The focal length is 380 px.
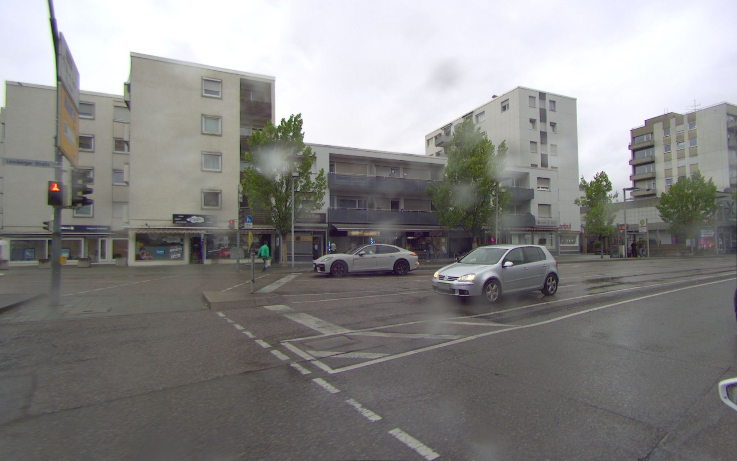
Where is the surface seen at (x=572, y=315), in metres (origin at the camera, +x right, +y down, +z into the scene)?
(4.13, 1.61, 7.73)

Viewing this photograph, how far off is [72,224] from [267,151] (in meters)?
19.8

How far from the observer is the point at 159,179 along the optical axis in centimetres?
2719

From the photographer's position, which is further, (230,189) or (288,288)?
(230,189)

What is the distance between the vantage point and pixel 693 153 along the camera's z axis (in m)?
66.5

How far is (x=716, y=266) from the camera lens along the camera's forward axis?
19.5 feet

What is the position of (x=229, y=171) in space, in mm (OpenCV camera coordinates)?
(-10947, -4562, 29107)

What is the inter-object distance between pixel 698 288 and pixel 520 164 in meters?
35.7

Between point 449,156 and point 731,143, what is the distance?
63692 millimetres

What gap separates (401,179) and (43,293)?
26.3 m

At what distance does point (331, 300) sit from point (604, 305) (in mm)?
6582

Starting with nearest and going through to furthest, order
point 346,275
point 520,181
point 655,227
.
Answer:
point 346,275, point 520,181, point 655,227

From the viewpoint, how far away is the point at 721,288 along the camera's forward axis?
5899mm

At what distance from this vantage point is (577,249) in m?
54.5

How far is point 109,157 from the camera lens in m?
33.5

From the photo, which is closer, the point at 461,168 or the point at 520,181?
the point at 461,168

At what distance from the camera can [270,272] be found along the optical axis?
1771 centimetres

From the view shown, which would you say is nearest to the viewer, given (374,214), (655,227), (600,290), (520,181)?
(600,290)

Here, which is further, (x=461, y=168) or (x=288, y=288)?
(x=461, y=168)

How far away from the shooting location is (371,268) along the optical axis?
1719 centimetres

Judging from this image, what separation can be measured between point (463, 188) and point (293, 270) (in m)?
15.4

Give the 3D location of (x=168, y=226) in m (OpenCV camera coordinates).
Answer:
(-14.66, -0.48, 27.27)

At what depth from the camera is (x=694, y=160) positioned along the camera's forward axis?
218 ft
